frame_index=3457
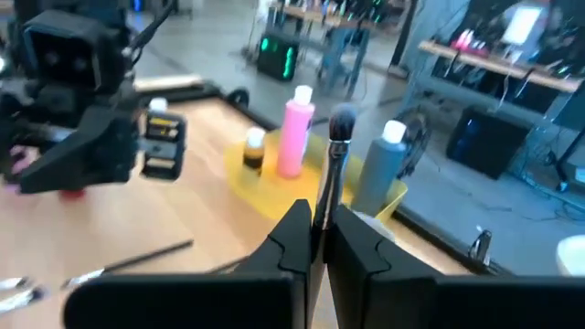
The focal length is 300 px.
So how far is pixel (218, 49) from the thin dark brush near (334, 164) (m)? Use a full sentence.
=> Pixel (218, 49) and the thin dark brush near (334, 164) sit about 4.93 m from each other.
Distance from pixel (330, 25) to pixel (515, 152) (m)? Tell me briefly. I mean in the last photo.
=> As the crow flies, pixel (515, 152) to pixel (330, 25) is 2.22 m.
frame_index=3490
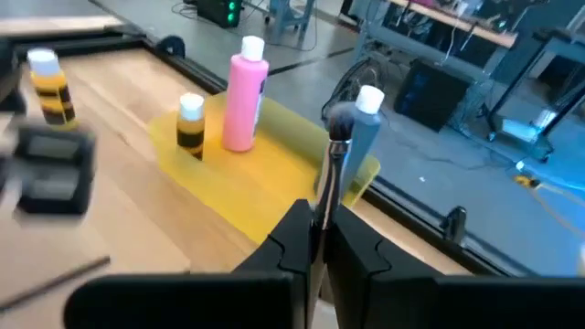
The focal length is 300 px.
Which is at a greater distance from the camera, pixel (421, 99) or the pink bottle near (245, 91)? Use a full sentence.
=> In this photo, of pixel (421, 99) and the pink bottle near (245, 91), the more distant one is pixel (421, 99).
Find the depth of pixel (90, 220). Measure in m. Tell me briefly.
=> Pixel (90, 220) is at a depth of 0.31 m.
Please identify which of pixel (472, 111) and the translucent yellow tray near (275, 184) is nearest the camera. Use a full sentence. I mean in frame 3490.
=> Between pixel (472, 111) and the translucent yellow tray near (275, 184), the lens is nearest to the translucent yellow tray near (275, 184).
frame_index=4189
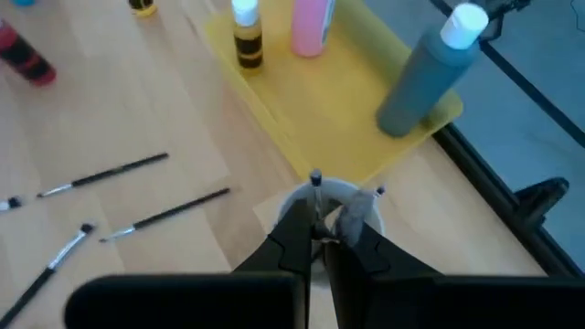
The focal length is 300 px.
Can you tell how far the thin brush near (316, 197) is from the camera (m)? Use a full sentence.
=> The distance from the camera to the thin brush near (316, 197) is 0.22 m.
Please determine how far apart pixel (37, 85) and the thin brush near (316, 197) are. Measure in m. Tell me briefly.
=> Pixel (37, 85) and the thin brush near (316, 197) are 0.39 m apart.
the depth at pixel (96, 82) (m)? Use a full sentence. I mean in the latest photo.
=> From where the picture was taken, pixel (96, 82) is about 0.38 m away.
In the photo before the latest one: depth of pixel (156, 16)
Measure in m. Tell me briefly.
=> Along the camera's viewing axis, pixel (156, 16) is 3.18 m out.
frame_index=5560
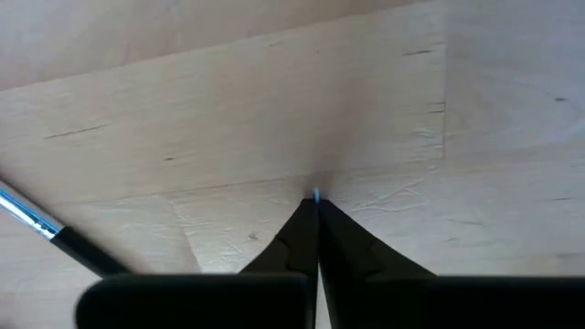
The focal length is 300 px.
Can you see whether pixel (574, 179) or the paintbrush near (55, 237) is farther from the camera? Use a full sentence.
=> Of pixel (574, 179) and the paintbrush near (55, 237), the more distant from the viewpoint is the paintbrush near (55, 237).
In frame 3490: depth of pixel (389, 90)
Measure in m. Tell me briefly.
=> Measured from the camera, pixel (389, 90) is 3.06 m away.
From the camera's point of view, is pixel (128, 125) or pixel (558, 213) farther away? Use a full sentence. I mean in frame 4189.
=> Comparing how far pixel (558, 213) and pixel (128, 125) are from the camera, the farther is pixel (558, 213).
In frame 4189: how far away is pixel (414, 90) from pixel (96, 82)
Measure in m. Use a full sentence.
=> Taking depth into account, pixel (96, 82) and pixel (414, 90) are 0.38 m apart.
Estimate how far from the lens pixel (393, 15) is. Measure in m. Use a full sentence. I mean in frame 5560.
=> As far as I can tell, pixel (393, 15) is 0.07 m from the camera.
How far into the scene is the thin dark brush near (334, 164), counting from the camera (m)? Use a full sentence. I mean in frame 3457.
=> The distance between the lens and the thin dark brush near (334, 164) is 0.08 m.
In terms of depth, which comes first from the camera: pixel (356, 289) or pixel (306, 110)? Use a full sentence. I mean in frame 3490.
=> Pixel (356, 289) and pixel (306, 110) differ in depth, and the closer of them is pixel (356, 289).
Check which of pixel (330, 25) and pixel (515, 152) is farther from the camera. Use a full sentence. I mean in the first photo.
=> Depth comparison of pixel (330, 25) and pixel (515, 152): the farther is pixel (330, 25).
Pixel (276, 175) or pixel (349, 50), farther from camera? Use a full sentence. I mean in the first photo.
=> Given pixel (276, 175) and pixel (349, 50), the farther one from the lens is pixel (349, 50).
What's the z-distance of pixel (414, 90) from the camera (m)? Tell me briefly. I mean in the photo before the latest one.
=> The camera sees pixel (414, 90) at a depth of 0.29 m.
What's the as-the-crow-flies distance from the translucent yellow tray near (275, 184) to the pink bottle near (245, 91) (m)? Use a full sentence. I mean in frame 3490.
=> From the translucent yellow tray near (275, 184) to the pink bottle near (245, 91) it is 0.13 m.
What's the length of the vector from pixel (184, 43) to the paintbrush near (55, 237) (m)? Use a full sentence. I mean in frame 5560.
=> Measured point to point, pixel (184, 43) and the paintbrush near (55, 237) are 0.10 m apart.
